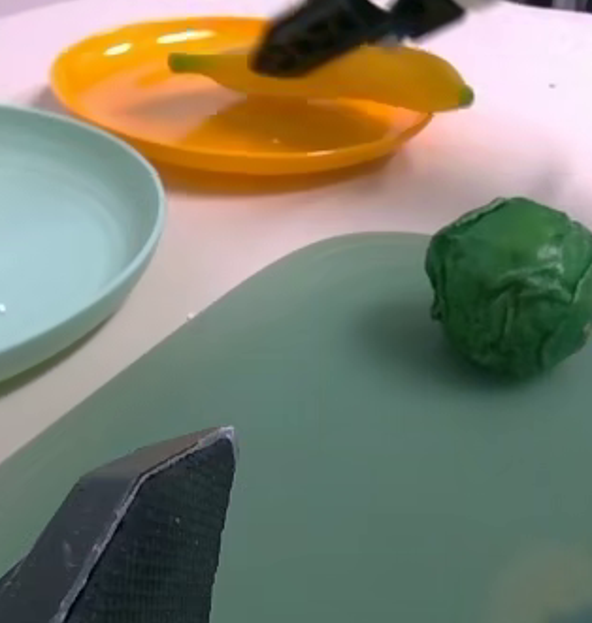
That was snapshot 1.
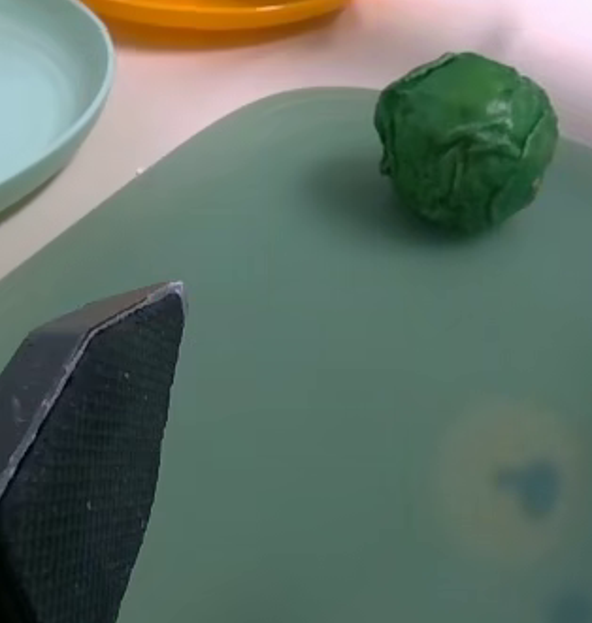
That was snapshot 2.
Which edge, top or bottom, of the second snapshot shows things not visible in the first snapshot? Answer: bottom
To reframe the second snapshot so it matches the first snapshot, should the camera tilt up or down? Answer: up
